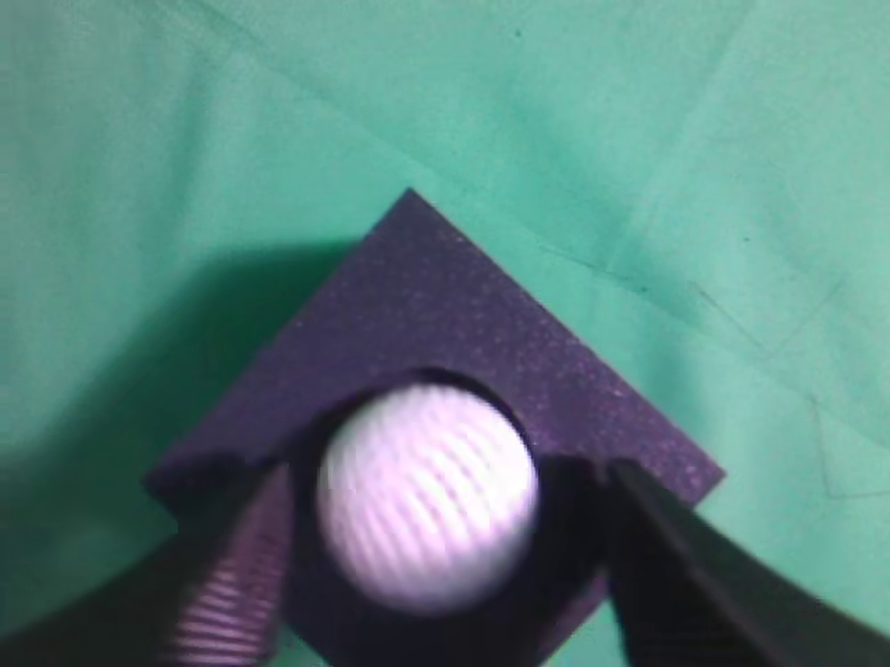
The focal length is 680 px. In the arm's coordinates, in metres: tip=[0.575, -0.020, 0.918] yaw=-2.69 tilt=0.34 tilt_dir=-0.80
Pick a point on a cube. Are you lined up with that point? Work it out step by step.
Cube: pixel (487, 335)
Where the gripper would land: (441, 451)
Error right in the image: about 0.008 m
Error up in the image: about 0.019 m
Image right, in the arm's axes = (cos(yaw), sin(yaw)) = (cos(-2.69), sin(-2.69)) = (-0.900, -0.436)
Image up, in the arm's axes = (-sin(yaw), cos(yaw)) = (0.436, -0.900)
Move = error right * image right + error up * image up = 0.008 * (-0.900, -0.436) + 0.019 * (0.436, -0.900) = (0.001, -0.021) m
Target = tip + move = (0.575, -0.020) + (0.001, -0.021) = (0.576, -0.041) m
Distance to move = sqrt(0.001^2 + (-0.021)^2) = 0.021 m
Lined up (within 0.02 m)? 0.021 >= 0.02, so no
